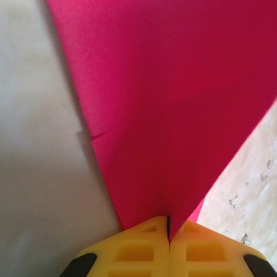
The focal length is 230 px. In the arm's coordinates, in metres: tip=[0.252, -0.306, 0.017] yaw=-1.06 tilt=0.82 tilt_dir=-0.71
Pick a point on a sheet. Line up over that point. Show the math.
Sheet: pixel (190, 89)
Where the gripper would land: (163, 225)
Error right in the image ≈ 0.010 m
Error up in the image ≈ 0.055 m
Image right, in the arm's axes = (cos(yaw), sin(yaw)) = (cos(-1.06), sin(-1.06)) = (0.489, -0.872)
Image up, in the arm's axes = (-sin(yaw), cos(yaw)) = (0.872, 0.489)
Move = error right * image right + error up * image up = 0.010 * (0.489, -0.872) + 0.055 * (0.872, 0.489) = (0.053, 0.018) m
Goal = tip + move = (0.252, -0.306) + (0.053, 0.018) = (0.305, -0.288) m
Distance to move = sqrt(0.053^2 + 0.018^2) = 0.056 m
Already lined up (within 0.02 m)? 0.056 >= 0.02, so no
